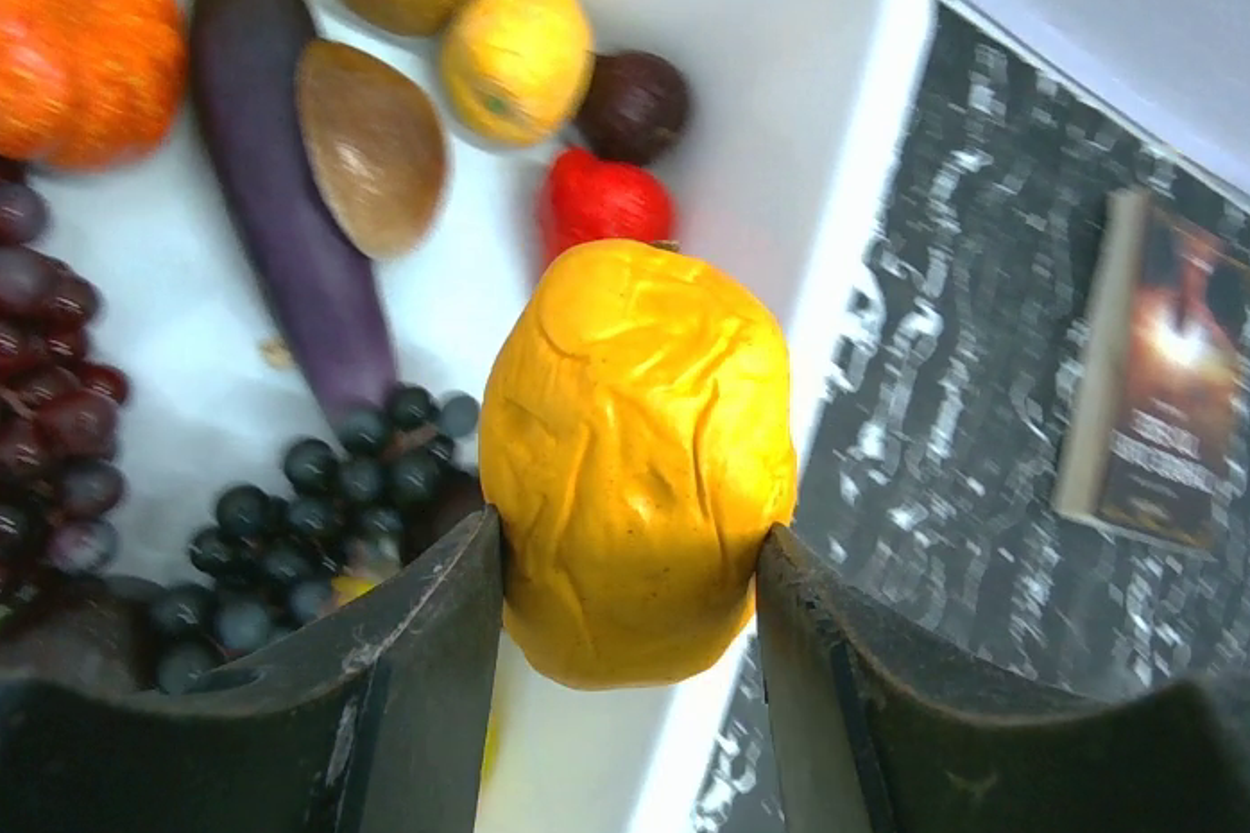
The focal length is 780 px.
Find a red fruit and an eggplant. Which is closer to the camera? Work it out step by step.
Red fruit: pixel (604, 201), depth ≈ 30.1 cm
Eggplant: pixel (244, 68), depth ≈ 26.0 cm
Comparison: 26.0 < 30.1
Closer: eggplant
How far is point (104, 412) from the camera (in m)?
0.249
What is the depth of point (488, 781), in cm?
30.3
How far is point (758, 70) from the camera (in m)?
0.294
